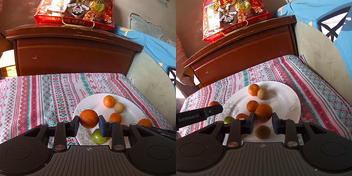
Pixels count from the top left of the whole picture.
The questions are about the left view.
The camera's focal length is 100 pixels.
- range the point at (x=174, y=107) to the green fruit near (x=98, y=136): 0.272 metres
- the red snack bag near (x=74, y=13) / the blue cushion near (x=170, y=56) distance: 0.433 metres
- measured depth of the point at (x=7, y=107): 0.193 metres
